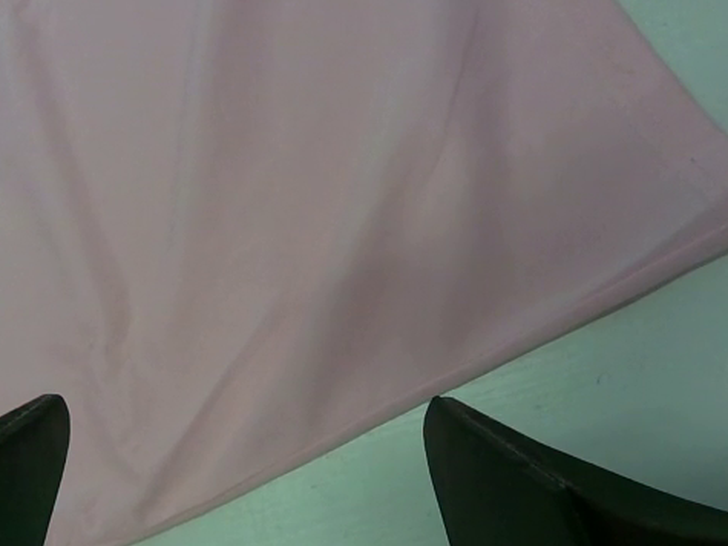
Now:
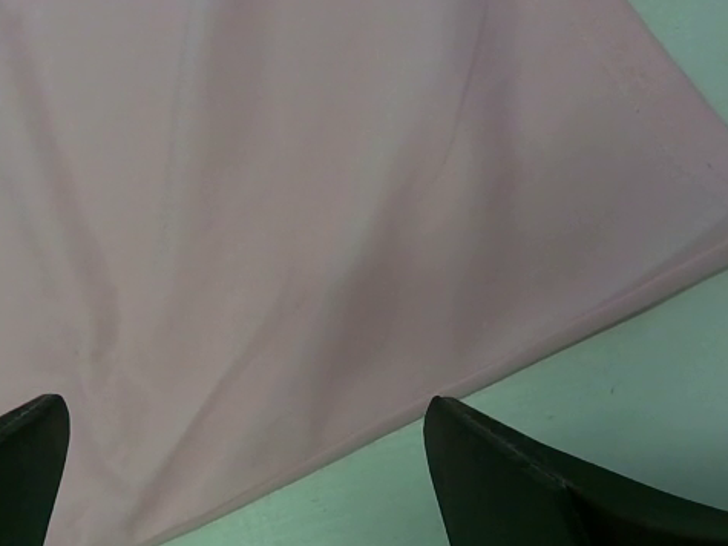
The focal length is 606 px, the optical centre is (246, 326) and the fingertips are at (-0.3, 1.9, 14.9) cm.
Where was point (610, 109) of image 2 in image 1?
[598, 107]
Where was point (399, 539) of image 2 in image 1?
[396, 523]
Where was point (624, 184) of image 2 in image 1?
[611, 181]
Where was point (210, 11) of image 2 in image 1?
[216, 14]
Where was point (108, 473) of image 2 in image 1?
[120, 461]
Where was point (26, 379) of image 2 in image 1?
[44, 373]
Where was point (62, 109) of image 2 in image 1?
[76, 115]
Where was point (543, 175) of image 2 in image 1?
[533, 174]
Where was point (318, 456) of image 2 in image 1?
[317, 443]
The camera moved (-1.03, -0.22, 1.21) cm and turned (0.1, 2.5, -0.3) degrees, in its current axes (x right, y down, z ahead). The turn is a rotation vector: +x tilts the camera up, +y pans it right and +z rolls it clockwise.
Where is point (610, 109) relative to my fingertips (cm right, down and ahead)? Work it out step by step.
In image 1: (598, 107)
Lens distortion: small
With the camera's turn undone = (598, 107) rotated by (-0.1, -2.5, 0.3) degrees = (564, 115)
Disparity in x = 564 - 610 = -46 px
Pixels from centre = 564 - 246 = 318 px
Depth = (focal length * move right - pixels from centre * move ahead) / disparity = (606 * (-1.03) - 318 * 1.21) / (-46) = (-624.18 - 384.78) / (-46) = -1008.96 / (-46) = 21.9 cm
Right of the camera ≈ 13.3 cm
Down from the camera ≈ -8.0 cm
From the fingertips = (right, down, depth) - fingertips = (13.3, -8.0, 21.9) - (-0.3, 1.9, 14.9) = (13.6, -9.9, 7.0) cm
Would closing now pinch that exact spot? no
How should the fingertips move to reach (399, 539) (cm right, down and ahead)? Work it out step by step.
In image 1: (396, 523)
Lens distortion: small
With the camera's turn undone = (396, 523) rotated by (-0.1, -2.5, 0.3) degrees = (367, 523)
Disparity in x = 367 - 399 = -32 px
Pixels from centre = 367 - 246 = 121 px
Depth = (focal length * move right - pixels from centre * move ahead) / disparity = (606 * (-1.03) - 121 * 1.21) / (-32) = (-624.18 - 146.41) / (-32) = -770.59 / (-32) = 24.1 cm
Right of the camera = (x - centre x) * depth / focal length = (399 - 246) * 24.1 / 606 = 6.1 cm
Down from the camera = (y - centre y) * depth / focal length = (539 - 326) * 24.1 / 606 = 8.5 cm
From the fingertips = (right, down, depth) - fingertips = (6.1, 8.5, 24.1) - (-0.3, 1.9, 14.9) = (6.4, 6.6, 9.2) cm
Would closing now pinch that exact spot? no
